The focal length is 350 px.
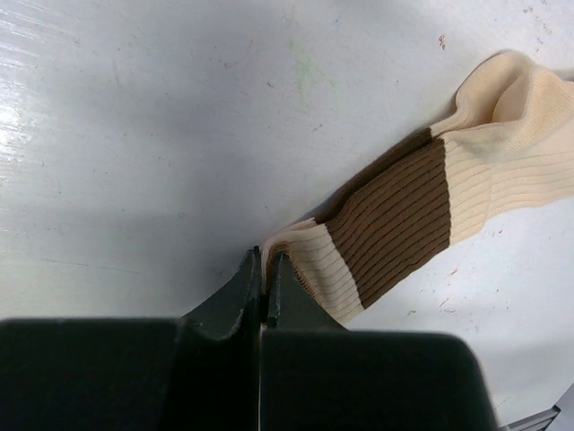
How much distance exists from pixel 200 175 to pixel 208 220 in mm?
19

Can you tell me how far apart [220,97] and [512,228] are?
0.219m

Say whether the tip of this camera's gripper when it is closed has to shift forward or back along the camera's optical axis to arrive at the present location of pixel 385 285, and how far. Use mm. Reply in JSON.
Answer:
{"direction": "forward", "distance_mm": 32}

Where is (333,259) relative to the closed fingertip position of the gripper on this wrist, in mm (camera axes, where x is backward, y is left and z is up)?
(-12, -28, -1)

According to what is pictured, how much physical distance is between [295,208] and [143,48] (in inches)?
3.17

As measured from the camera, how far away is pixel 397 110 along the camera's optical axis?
0.148 m

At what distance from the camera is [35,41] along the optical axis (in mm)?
89

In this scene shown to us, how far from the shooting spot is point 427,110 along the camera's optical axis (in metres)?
0.155

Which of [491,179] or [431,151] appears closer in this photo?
[431,151]

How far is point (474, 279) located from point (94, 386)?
26.7cm

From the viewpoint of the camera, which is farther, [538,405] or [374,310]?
[538,405]

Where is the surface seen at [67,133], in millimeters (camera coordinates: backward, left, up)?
(-101, 63, 25)

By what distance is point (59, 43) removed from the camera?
9.1 centimetres

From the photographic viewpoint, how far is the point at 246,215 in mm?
140

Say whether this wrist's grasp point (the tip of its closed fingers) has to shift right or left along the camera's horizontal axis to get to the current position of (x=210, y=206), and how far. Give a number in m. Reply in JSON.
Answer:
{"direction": "left", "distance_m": 0.022}

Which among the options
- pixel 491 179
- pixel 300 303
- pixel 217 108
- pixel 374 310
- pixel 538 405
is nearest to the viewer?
pixel 300 303

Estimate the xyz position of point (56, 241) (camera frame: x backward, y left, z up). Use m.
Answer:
(-0.114, 0.075, -0.008)

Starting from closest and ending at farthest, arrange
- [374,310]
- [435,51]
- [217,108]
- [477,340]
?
[217,108]
[435,51]
[374,310]
[477,340]

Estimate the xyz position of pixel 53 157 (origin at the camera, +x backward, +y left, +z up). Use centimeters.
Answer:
(-10.2, 6.9, 1.8)

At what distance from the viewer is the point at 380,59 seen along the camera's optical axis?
0.436 ft

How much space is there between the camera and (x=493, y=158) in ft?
0.570

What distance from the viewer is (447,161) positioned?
16.4 cm

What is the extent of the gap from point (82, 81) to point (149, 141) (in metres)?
0.024

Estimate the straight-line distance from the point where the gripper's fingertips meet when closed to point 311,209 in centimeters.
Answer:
2.8

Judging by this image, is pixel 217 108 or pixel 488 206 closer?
pixel 217 108

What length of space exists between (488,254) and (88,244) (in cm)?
24.0

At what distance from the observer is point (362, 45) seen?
0.127 m
